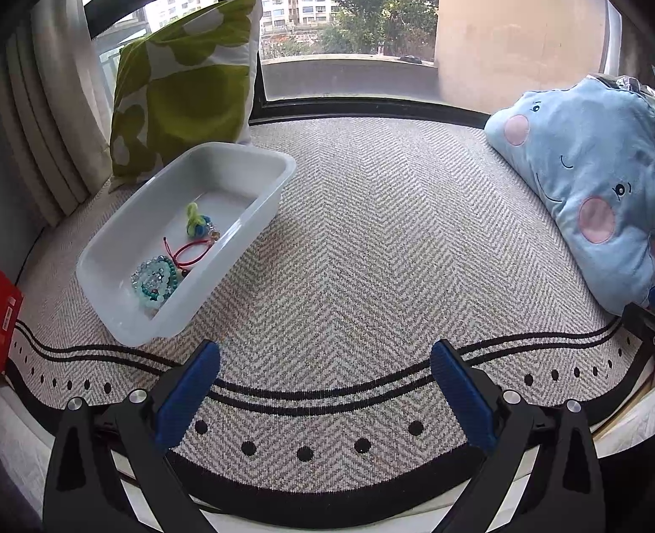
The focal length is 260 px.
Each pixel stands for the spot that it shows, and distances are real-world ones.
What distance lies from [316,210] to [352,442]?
0.278 m

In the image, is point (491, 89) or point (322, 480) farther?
point (491, 89)

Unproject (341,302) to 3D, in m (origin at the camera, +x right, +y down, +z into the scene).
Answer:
(0.014, 0.037, 0.264)

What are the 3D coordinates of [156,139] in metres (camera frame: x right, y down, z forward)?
(-0.298, -0.223, 0.343)

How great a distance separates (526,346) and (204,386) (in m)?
0.307

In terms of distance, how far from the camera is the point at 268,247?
0.309 metres

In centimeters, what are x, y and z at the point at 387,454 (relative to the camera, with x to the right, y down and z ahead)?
(5.2, 16.0, 17.6)

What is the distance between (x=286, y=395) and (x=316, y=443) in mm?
51

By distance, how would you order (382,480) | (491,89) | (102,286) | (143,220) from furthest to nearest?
(491,89) > (143,220) > (102,286) > (382,480)

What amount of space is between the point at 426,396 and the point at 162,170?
439 millimetres

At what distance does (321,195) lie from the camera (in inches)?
14.25

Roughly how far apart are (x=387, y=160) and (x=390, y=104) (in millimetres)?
245

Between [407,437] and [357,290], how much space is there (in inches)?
6.17

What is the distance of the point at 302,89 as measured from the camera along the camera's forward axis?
1.742 feet

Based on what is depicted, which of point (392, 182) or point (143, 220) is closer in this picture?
point (143, 220)

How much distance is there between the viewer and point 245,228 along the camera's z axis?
0.793ft

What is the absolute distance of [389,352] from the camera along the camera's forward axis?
0.758 ft

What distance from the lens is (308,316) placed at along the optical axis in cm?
25.6

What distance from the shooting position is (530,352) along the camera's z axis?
215 mm

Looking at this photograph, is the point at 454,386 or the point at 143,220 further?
the point at 143,220

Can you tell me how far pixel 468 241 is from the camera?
0.308m

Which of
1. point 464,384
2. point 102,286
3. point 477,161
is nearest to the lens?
point 464,384

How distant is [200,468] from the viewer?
0.163 meters
